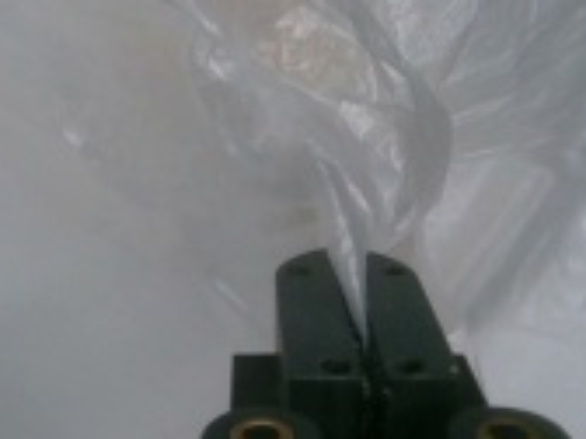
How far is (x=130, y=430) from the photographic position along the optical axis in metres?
0.20

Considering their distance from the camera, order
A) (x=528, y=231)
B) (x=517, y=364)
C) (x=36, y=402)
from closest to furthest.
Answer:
(x=36, y=402)
(x=517, y=364)
(x=528, y=231)

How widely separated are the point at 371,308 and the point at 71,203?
161mm

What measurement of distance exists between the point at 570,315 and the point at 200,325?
12.7cm

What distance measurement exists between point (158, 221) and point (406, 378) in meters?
0.17

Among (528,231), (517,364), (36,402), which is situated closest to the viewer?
(36,402)

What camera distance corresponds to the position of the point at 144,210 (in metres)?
0.24

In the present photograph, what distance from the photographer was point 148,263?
9.03 inches

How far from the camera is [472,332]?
24.3cm

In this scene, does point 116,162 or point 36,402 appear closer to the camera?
point 36,402

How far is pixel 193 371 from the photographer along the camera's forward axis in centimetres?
21.0

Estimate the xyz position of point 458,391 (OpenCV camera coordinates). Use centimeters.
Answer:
(1.8, 1.9, 8.4)

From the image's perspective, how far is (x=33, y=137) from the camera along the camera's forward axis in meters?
0.25

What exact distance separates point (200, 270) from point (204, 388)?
4.0 centimetres

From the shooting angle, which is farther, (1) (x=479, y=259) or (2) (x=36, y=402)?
(1) (x=479, y=259)

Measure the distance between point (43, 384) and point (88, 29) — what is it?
135 mm

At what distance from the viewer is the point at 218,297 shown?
22.8cm

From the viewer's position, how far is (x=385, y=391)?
0.08 m

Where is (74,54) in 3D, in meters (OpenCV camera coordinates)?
(-0.077, -0.058, 0.269)

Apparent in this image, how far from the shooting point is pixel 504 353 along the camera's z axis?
241 millimetres

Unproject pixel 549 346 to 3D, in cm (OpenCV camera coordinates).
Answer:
(8.3, 4.2, 24.7)

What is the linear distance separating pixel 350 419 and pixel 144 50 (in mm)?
212
